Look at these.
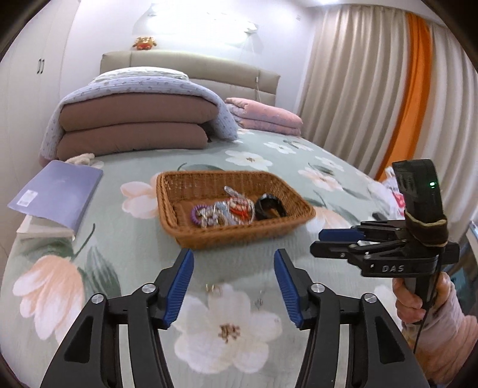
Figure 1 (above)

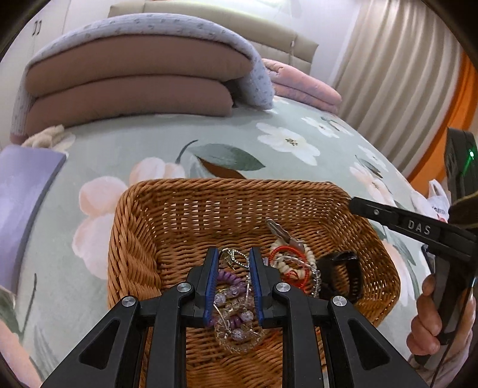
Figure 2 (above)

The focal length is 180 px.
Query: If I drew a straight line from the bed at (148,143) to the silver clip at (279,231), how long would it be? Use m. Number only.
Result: 0.274
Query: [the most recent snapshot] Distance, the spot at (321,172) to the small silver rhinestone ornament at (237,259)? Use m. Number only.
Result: 0.311
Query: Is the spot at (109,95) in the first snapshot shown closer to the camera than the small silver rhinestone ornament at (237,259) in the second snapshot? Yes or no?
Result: No.
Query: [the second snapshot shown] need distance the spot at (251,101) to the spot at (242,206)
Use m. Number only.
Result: 0.504
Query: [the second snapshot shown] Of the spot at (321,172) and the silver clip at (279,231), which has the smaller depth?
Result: silver clip at (279,231)
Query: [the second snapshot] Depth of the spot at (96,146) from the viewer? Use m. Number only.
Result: 0.262
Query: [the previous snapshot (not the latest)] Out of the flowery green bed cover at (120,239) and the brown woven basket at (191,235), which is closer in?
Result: brown woven basket
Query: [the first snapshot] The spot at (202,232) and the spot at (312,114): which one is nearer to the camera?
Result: spot at (202,232)
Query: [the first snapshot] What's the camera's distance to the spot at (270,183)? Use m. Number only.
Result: 0.446
